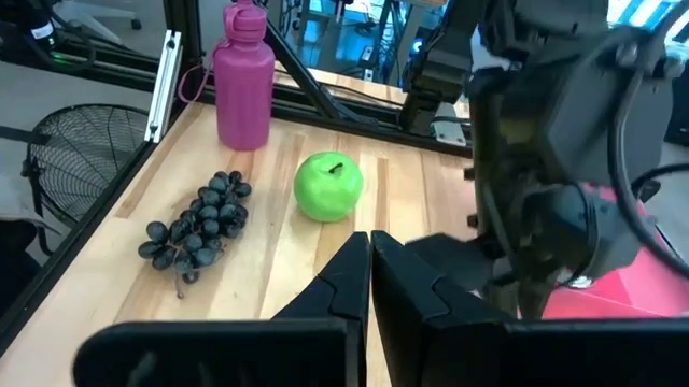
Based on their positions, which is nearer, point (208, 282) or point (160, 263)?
point (160, 263)

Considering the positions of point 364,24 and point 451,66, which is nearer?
point 451,66

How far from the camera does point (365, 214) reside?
17.78 inches

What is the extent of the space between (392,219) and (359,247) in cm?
37.0

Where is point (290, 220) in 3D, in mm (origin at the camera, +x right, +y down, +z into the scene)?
(-63, 37, 420)

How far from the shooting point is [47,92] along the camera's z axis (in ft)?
5.59

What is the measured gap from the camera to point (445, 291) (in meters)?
0.07

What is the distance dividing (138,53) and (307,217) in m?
0.42

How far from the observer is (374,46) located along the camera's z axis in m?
2.48

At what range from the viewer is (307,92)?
1.708 ft

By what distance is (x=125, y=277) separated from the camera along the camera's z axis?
1.091 feet

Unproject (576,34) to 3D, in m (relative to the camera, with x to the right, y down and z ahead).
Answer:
(0.151, -0.100, 0.223)

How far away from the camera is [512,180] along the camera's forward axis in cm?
24.5

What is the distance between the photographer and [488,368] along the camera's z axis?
0.131 ft

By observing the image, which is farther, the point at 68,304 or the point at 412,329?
the point at 68,304

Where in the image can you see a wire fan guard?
[82, 145]

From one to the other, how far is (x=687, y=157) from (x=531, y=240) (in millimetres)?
3498

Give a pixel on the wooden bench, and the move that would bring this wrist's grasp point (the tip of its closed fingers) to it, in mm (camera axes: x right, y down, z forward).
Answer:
[97,268], offset (-246, 56, 224)

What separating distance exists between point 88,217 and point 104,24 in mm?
2486
